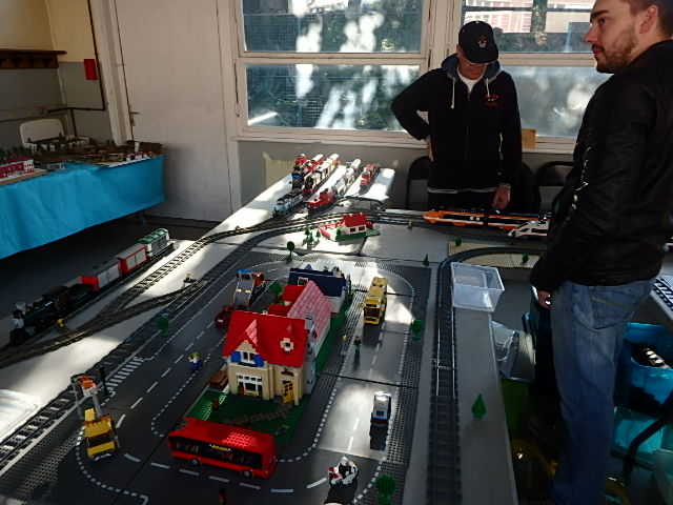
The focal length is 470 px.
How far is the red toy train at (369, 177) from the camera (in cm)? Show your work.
Endpoints: (372, 163), (361, 190)
Real size: about 20.2 cm
Apparent size = sqrt((372 - 361)^2 + (190 - 163)^2) = 29 px
Distance from the camera = focal length * real size / apparent size = 470 * 20.2 / 29 = 327.4 cm
